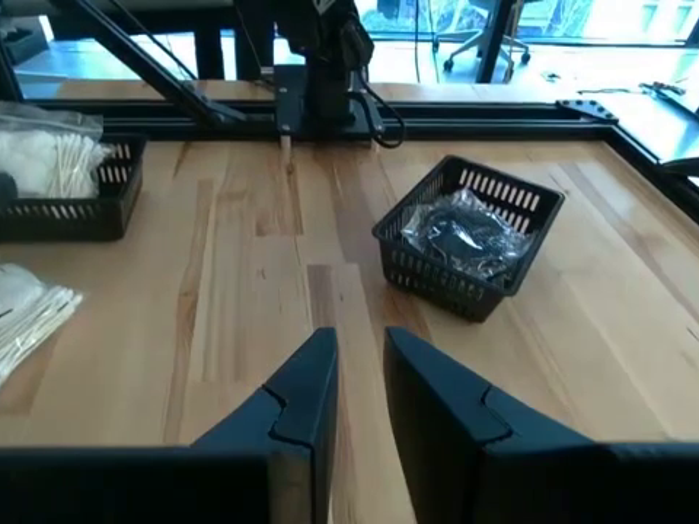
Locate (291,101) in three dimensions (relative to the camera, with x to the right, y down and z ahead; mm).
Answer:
(-72, -201, 588)

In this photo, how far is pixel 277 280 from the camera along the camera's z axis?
38.8cm

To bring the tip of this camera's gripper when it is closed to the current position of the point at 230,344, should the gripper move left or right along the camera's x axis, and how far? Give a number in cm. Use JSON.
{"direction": "left", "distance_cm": 9.0}

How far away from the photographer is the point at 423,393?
0.256 feet

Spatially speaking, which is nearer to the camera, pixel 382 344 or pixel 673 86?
pixel 382 344

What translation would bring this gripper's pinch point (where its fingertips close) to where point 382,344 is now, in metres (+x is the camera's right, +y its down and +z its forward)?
(0.019, 0.041, 0.239)

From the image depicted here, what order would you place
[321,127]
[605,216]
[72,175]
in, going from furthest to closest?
1. [321,127]
2. [605,216]
3. [72,175]

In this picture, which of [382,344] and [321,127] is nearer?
[382,344]

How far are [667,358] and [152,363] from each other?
0.375 m

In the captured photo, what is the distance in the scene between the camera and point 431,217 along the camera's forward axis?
41.3 cm

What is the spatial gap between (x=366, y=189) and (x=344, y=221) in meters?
0.063

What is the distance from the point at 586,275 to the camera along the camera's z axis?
16.80 inches

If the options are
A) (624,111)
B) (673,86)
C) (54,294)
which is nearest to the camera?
(54,294)

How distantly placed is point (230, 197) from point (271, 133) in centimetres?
12.6

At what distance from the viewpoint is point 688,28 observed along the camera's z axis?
3574mm

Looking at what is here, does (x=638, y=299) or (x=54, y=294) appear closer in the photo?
(x=54, y=294)

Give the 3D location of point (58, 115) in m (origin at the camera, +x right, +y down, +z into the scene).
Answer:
(-0.258, -0.130, 0.403)

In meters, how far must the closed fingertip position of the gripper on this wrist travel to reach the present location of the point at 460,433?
0.047

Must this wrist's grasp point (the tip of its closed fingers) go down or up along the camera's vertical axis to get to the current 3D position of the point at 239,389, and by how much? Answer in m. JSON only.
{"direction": "down", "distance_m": 0.065}

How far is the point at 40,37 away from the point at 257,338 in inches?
127.82

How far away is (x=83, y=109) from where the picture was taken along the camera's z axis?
1.809ft

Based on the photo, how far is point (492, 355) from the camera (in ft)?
1.147

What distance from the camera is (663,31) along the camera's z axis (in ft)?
11.703

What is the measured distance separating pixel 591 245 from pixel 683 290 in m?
0.081

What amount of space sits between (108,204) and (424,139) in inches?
14.89

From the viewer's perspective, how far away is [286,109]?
22.45 inches

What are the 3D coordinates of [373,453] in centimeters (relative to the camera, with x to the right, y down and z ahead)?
(1.4, 11.5, 28.5)
